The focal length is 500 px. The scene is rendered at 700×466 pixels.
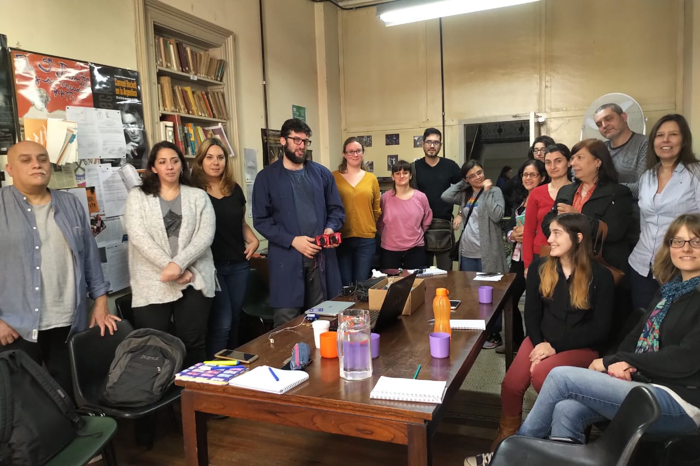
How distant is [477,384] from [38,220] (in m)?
2.58

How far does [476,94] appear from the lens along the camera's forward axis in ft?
18.7

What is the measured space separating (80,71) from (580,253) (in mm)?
2908

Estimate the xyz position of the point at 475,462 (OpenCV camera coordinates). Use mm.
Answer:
(520, 952, 2092)

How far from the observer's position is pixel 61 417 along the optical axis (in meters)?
1.76

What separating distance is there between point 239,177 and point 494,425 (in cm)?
296

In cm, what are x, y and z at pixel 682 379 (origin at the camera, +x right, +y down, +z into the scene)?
(112, 49, 170)

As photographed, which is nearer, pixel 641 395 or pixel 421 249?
pixel 641 395

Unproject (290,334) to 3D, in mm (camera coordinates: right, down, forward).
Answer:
(-242, 412, 2055)

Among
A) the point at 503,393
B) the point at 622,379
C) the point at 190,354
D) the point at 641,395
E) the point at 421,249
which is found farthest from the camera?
the point at 421,249

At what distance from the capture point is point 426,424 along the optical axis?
52.2 inches

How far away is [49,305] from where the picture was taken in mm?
2244

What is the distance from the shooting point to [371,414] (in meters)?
1.38

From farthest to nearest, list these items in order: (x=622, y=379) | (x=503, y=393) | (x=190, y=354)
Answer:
(x=190, y=354) > (x=503, y=393) > (x=622, y=379)

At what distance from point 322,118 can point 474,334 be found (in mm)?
4406

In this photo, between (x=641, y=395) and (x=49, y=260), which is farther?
(x=49, y=260)

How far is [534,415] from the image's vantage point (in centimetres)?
189

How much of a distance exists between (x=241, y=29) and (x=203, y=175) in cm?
213

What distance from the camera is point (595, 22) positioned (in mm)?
5148

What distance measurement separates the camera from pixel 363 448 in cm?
243

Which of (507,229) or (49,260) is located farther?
(507,229)

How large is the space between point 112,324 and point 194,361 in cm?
50

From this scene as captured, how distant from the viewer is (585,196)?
2799 millimetres
